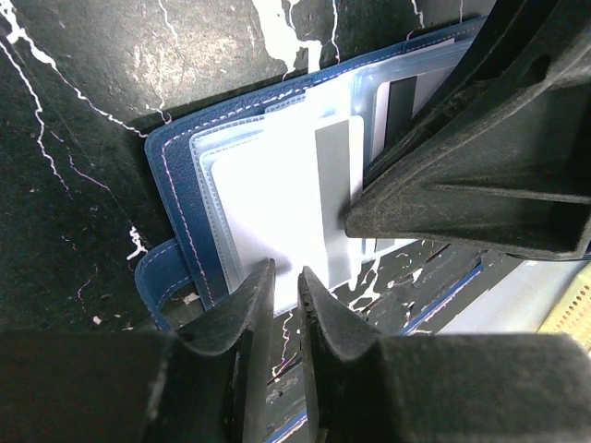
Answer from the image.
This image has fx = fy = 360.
Operator: From this vantage point, how far off is pixel (29, 227)?
Robot: From where the picture was taken, pixel (29, 227) is about 97 mm away.
Operator: From this vantage point, how far off is pixel (441, 304)?
Robot: From where the picture was taken, pixel (441, 304) is about 314 mm away.
Operator: From this vantage point, how far off is pixel (369, 216)?
Robot: From where the picture was taken, pixel (369, 216) is about 138 mm away.
